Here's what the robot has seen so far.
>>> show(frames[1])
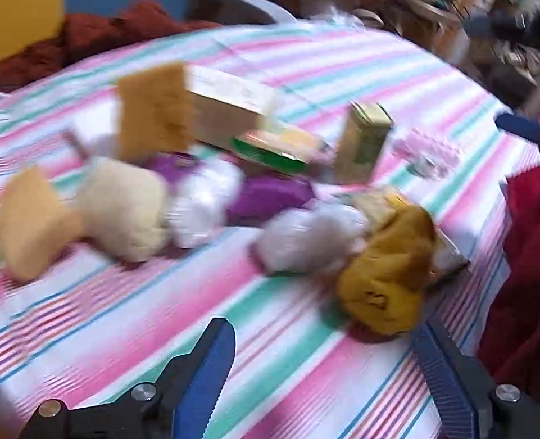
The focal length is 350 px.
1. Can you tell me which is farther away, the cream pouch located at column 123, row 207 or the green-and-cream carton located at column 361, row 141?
the green-and-cream carton
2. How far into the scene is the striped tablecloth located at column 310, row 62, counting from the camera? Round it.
47 centimeters
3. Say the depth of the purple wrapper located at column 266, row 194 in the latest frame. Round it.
24 centimeters
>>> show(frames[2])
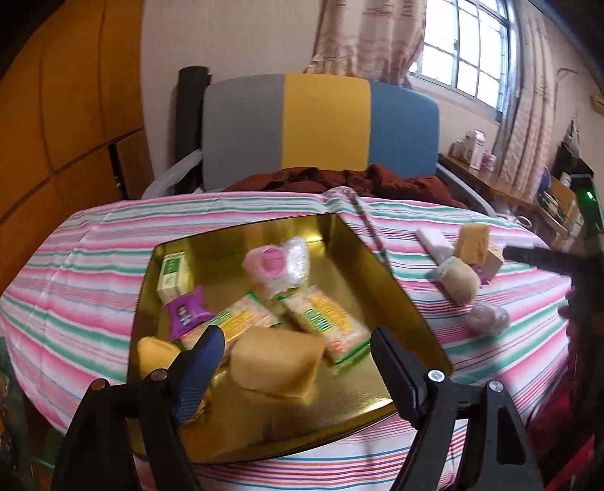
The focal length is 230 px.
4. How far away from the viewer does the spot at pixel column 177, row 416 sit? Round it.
6 centimeters
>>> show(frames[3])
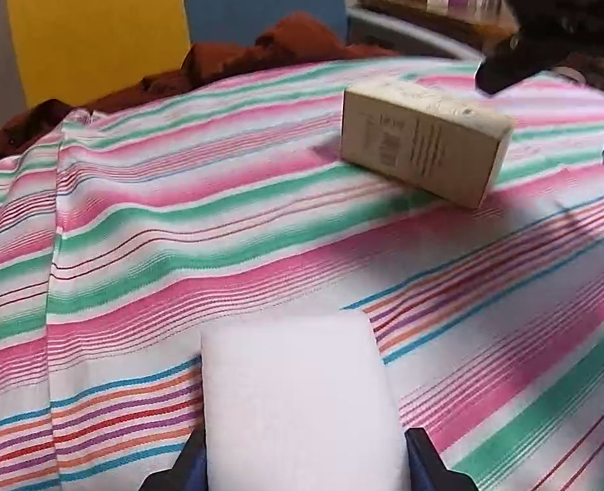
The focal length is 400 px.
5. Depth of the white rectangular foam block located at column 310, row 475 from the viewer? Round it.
9 centimeters
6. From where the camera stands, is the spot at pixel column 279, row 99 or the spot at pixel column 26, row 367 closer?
the spot at pixel column 26, row 367
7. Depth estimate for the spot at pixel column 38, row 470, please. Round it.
10 centimeters
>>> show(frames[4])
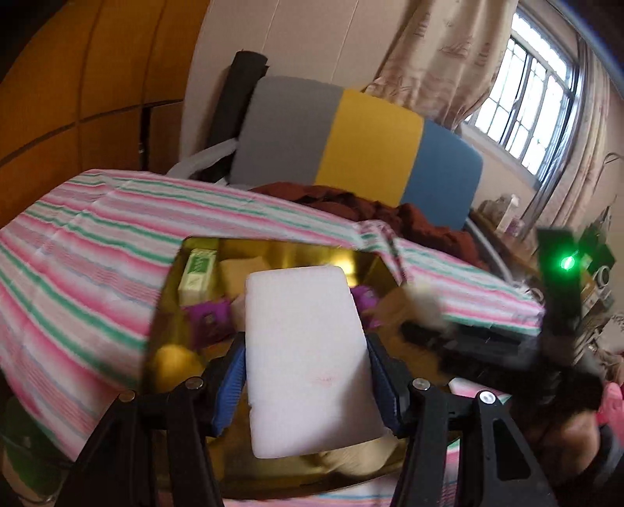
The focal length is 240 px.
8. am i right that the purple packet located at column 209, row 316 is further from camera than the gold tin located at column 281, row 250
no
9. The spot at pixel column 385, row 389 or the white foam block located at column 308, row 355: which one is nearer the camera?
the spot at pixel column 385, row 389
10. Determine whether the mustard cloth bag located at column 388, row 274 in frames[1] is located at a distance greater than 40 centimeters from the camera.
no
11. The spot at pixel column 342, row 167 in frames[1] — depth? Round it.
30 centimeters
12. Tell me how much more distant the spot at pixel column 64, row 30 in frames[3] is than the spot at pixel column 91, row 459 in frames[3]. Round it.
55 centimeters
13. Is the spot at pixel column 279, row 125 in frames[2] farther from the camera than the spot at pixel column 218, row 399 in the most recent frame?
yes
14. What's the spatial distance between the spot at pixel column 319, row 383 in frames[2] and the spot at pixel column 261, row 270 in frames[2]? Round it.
13 centimeters
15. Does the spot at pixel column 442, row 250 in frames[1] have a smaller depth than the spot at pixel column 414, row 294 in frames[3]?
no
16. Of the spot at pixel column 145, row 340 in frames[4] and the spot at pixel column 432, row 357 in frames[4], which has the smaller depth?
the spot at pixel column 432, row 357 in frames[4]
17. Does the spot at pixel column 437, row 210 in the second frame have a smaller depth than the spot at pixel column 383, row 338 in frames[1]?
no
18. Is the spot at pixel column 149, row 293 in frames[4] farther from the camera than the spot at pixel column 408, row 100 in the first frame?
no
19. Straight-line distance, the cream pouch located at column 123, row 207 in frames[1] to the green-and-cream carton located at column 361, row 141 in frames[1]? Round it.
19 centimeters
